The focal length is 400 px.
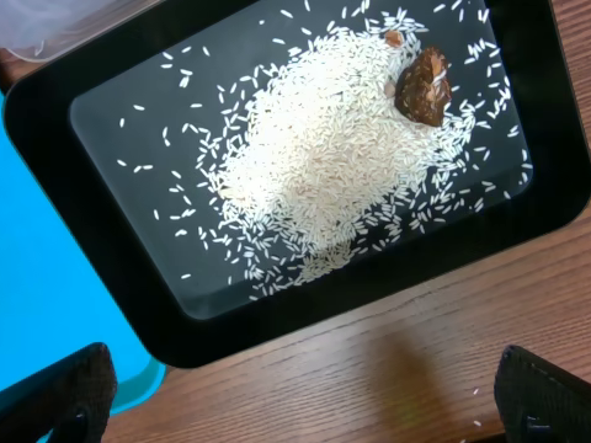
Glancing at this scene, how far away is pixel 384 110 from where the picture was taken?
0.230 metres

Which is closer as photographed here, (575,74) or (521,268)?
(575,74)

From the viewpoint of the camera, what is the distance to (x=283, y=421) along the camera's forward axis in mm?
306

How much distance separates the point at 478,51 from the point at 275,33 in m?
0.114

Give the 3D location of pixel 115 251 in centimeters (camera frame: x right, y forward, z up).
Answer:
(-11.1, 24.7, -1.9)

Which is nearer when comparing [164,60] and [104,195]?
[164,60]

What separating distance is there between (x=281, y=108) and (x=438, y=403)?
0.239m

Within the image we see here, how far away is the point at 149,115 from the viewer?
0.788 ft

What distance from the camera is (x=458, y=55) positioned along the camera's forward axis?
0.727 feet

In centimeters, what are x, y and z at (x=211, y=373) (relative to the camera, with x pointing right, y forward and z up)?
(-6.2, 29.6, -11.2)

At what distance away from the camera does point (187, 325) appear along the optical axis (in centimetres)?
27.7

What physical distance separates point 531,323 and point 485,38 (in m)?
0.189

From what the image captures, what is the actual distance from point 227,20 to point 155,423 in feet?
0.964

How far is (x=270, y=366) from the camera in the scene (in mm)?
292

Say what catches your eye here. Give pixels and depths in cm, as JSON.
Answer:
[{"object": "black tray", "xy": [48, 117], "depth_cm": 22.8}, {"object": "brown scrap", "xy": [422, 85], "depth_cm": 20.0}]

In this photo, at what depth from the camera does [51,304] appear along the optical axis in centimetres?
28.3

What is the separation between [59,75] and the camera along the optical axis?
210 mm

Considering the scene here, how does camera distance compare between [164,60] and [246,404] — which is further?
[246,404]
